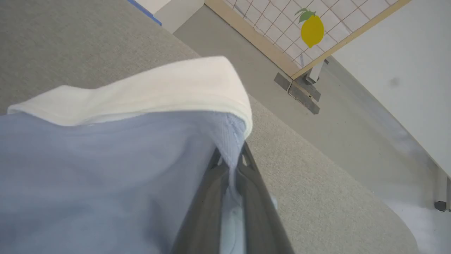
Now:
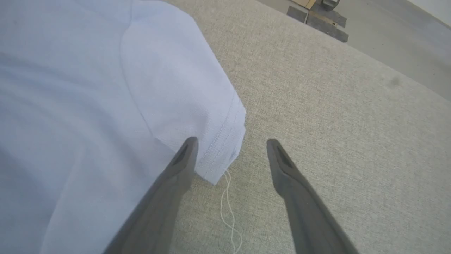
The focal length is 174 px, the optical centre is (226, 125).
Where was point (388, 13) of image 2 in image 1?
[354, 96]
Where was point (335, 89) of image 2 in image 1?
[306, 203]
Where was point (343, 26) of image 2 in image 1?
[317, 100]
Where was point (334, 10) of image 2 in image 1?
[313, 85]
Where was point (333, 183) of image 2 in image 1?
out of view
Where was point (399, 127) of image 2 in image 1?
[347, 238]
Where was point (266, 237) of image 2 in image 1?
out of view
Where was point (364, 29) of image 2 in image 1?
[333, 106]
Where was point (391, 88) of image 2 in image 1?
[346, 202]
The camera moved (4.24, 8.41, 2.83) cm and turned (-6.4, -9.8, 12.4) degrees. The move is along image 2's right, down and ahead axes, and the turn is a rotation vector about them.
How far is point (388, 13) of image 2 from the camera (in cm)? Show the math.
Same point in image 1: (354, 96)
Lens distortion: too large to triangulate
Depth: about 67.3 cm
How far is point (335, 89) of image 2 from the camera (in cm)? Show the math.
Same point in image 1: (306, 203)
Lens distortion: small
Without the rotation = (306, 203) rotated by (6.4, 9.8, -12.4) degrees = (356, 165)
Parallax in y = 165 - 89 = 76 px
Pixels from centre = 165 - 125 = 40 px
Depth = (focal length * move down - pixels from centre * move ahead) / parallax = (174 * 8.41 - 40 * 2.83) / 76 = (1463.34 - 113.2) / 76 = 1350.14 / 76 = 17.8 cm
